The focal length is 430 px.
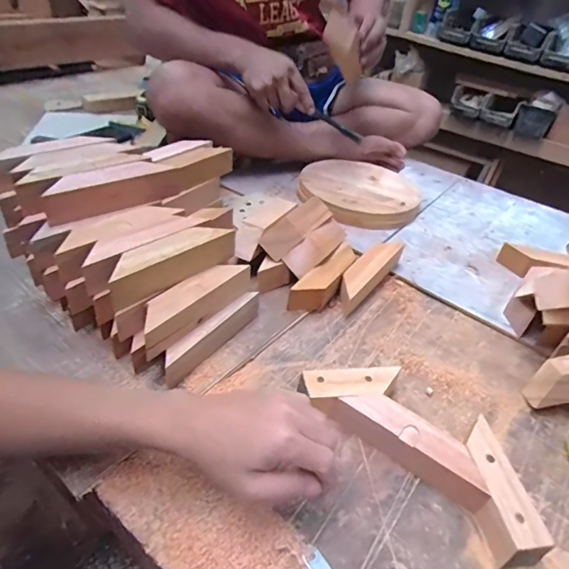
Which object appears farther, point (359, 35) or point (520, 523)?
point (359, 35)

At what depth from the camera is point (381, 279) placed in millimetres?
676

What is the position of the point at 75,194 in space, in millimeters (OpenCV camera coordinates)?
(-240, -103, 487)

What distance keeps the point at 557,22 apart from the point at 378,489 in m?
2.008

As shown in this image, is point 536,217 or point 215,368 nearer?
point 215,368

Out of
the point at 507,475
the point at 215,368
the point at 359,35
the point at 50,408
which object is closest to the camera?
the point at 50,408

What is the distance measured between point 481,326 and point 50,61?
1.646 m

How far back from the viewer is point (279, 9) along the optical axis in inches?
35.36

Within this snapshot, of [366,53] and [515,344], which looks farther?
[366,53]

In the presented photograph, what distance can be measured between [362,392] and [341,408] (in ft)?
0.093

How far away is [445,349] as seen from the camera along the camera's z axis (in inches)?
22.93

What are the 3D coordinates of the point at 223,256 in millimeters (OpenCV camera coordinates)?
(-76, -35, 532)

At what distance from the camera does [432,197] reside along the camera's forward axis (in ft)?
3.065

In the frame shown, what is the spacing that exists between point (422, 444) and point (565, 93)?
183.6 centimetres

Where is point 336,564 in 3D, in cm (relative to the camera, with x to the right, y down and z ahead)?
(4.5, 24.3, 37.2)

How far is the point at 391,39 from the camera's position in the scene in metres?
2.000

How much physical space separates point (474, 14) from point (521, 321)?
1.769 meters

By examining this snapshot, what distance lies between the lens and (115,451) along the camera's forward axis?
1.335 ft

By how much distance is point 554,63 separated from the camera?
1655 mm

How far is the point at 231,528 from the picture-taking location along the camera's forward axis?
37.8 centimetres

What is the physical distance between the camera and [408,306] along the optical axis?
64.3 centimetres

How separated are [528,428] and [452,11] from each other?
6.391ft

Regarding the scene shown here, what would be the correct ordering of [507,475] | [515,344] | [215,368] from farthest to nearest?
[515,344]
[215,368]
[507,475]
